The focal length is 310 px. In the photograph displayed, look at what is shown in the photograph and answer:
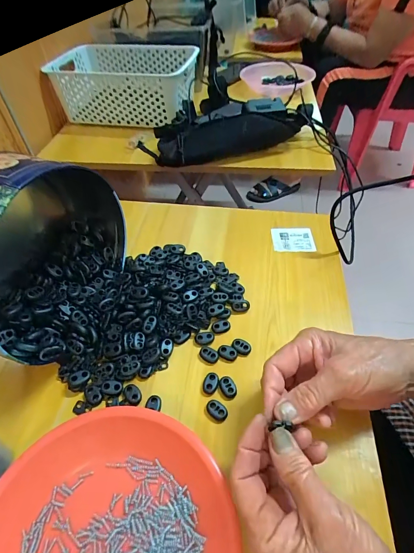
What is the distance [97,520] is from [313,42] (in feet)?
4.259

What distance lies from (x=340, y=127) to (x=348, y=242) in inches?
42.98

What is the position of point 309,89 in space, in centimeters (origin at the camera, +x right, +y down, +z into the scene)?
(32.9, -60.0, 100.4)

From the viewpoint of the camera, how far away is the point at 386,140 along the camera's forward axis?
153.3cm

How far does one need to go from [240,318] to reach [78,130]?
64.3 cm

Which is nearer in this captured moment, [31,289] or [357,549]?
[357,549]

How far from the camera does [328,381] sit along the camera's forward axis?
23.6 centimetres

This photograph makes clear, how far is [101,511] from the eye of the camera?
0.252 meters

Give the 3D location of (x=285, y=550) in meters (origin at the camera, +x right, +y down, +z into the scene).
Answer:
(0.048, 0.166, 0.189)

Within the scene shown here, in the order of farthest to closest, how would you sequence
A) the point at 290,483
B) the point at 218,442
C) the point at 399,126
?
the point at 399,126 → the point at 218,442 → the point at 290,483

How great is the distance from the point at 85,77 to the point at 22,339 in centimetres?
59.7

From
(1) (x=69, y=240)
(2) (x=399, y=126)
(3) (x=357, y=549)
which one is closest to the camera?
(3) (x=357, y=549)

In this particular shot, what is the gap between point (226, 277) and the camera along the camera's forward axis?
407mm

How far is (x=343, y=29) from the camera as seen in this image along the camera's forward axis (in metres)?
1.080

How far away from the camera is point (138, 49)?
2.555ft

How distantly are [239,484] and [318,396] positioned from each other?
0.084 meters

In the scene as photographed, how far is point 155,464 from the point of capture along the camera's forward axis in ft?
0.897

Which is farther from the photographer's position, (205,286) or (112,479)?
(205,286)

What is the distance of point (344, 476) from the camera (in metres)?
0.271

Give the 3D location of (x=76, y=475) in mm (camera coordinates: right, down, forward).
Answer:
(-113, 171, 268)

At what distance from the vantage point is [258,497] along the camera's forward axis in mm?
211

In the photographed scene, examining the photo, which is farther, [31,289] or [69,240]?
[69,240]

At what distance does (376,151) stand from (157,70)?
124.1 centimetres
